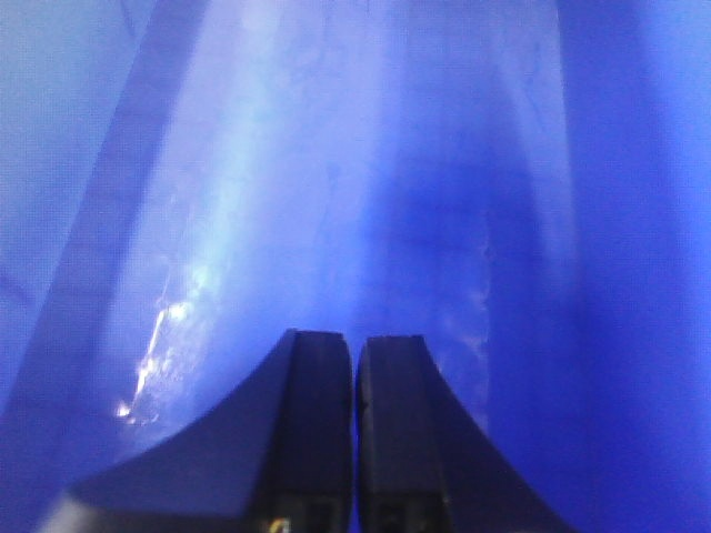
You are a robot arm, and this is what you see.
**Question:** I'm trying to figure out if the surface at 388,485 or the surface at 569,449 is closer to the camera. Which?
**Answer:** surface at 388,485

**Question:** What's the length of the vector from the surface at 384,292 to the surface at 379,424? Answer in m. No need to be exact.
**Answer:** 0.25

**Question:** How far does the camera sit from the surface at 384,292? Answer in m. No need to be exact.
**Answer:** 0.33

**Question:** Can you tell me which is farther away, the surface at 397,382 or the surface at 90,136?
**Answer:** surface at 90,136

**Question:** Looking at this photo, what's the depth of the surface at 611,478? Answer in m. No need to be exact.
**Answer:** 0.28

**Question:** How far does the surface at 379,424 lie from the point of view of this shot? Answer in m. No need to be exact.
**Answer:** 0.08

